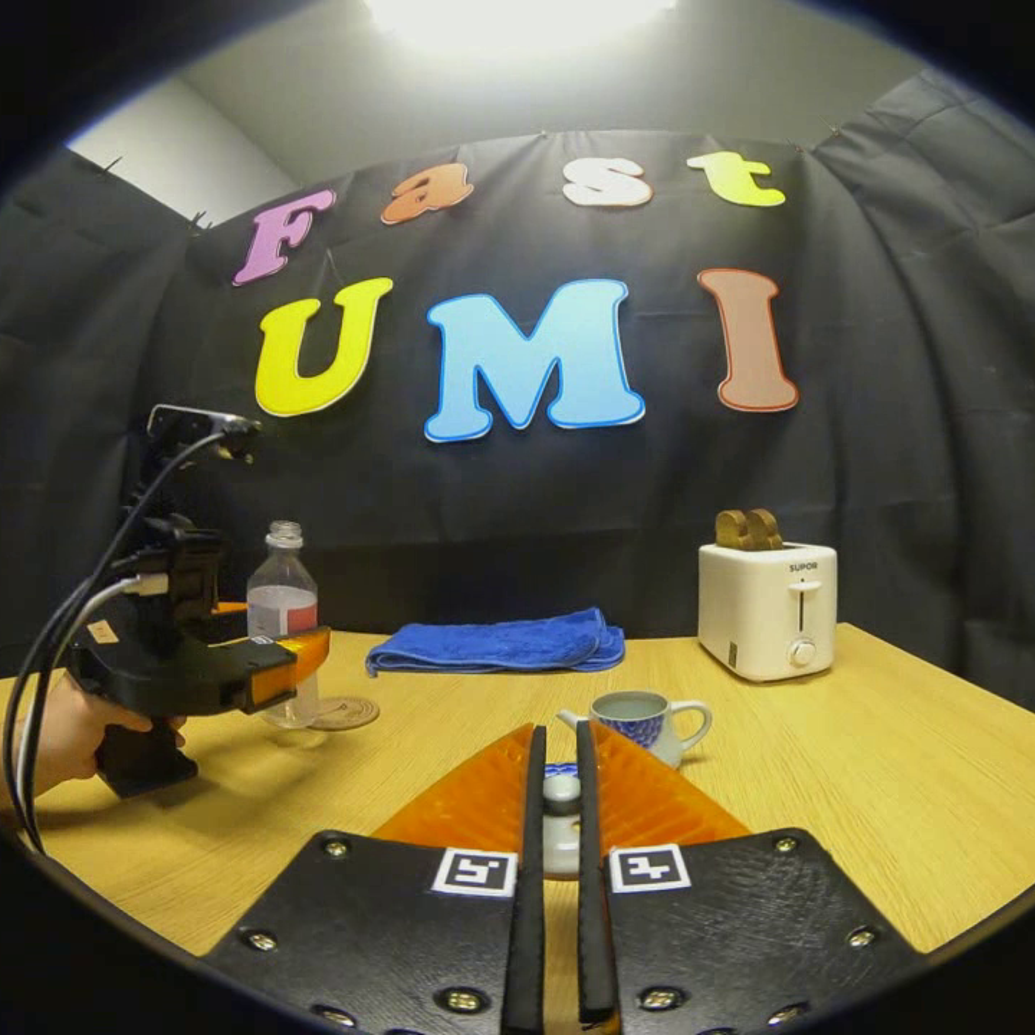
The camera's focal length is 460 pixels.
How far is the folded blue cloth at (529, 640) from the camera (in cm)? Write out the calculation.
Actual span: about 34.0 cm
Edges: (379, 644), (624, 639)
Span in pixels = sqrt((624 - 379)^2 + (644 - 639)^2) = 245 px
Distance = focal length * actual span / span in pixels = 460 * 34.0 / 245 = 63.8 cm
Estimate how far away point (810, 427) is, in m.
0.67
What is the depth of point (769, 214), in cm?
68.3
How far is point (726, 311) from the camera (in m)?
0.69
